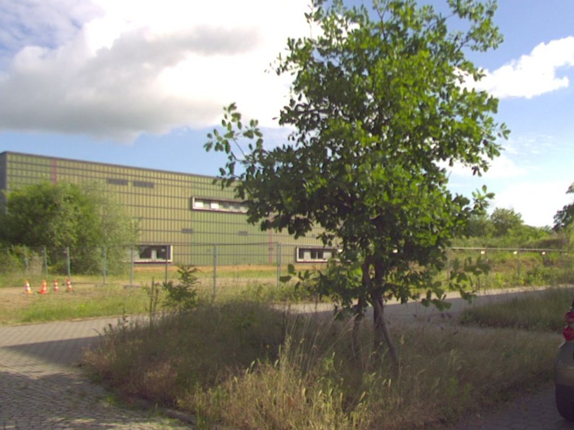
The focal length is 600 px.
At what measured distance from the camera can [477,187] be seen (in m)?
7.25

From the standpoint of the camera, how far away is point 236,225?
69.8 metres

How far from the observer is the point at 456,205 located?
7.58m

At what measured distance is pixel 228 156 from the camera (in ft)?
22.3

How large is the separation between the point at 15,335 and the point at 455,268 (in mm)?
9665

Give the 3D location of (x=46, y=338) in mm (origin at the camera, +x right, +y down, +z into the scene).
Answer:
(-4591, 2340, 12067)

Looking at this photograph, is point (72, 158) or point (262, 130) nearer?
point (262, 130)

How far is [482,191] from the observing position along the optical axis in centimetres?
734

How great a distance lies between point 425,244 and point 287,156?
1946 mm

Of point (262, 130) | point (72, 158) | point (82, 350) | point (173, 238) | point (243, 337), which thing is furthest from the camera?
point (173, 238)

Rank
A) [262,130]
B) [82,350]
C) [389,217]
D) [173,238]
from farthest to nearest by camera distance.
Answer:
[173,238] → [82,350] → [262,130] → [389,217]

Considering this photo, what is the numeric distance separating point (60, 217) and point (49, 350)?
3325 centimetres

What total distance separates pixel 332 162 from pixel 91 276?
36.8 m

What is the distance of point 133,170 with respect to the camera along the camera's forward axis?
6189 centimetres

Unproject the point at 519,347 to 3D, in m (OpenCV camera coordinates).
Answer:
(3.27, 1.81, 8.03)

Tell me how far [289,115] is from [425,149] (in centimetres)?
179

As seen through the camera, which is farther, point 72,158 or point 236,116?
point 72,158

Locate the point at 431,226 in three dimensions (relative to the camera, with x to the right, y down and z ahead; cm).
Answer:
(172, 13, 694)

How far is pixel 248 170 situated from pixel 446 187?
8.92ft

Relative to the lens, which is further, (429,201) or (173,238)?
(173,238)

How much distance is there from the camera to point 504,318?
1132cm

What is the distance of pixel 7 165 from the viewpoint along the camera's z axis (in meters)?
54.5

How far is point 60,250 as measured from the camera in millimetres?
41518
